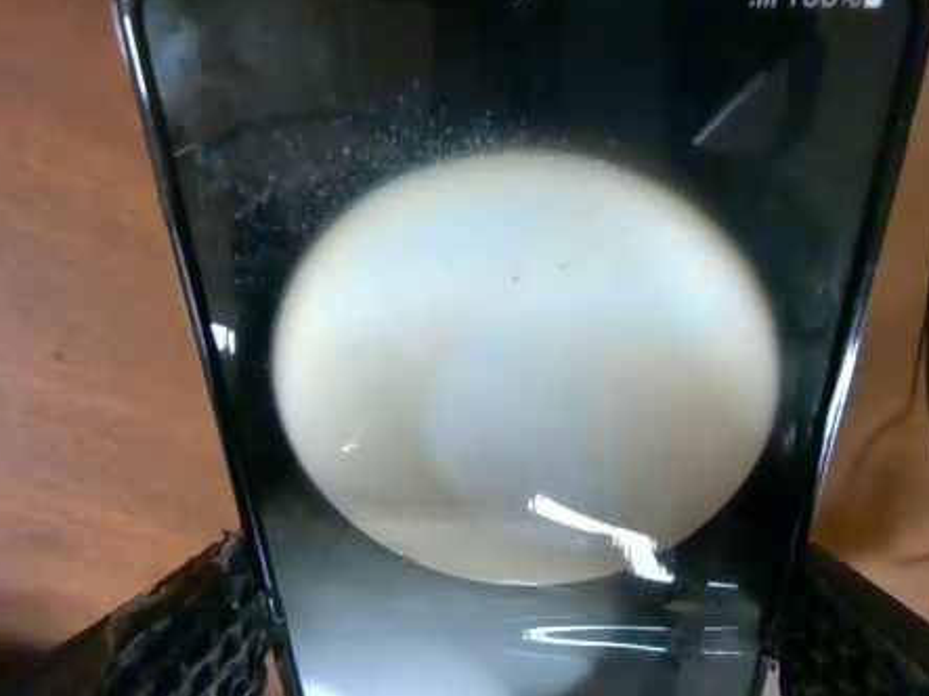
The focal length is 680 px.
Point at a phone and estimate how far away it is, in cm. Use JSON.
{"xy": [688, 84], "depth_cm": 6.4}
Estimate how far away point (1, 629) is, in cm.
34.5
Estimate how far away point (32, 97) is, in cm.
31.7
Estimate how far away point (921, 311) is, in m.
0.477
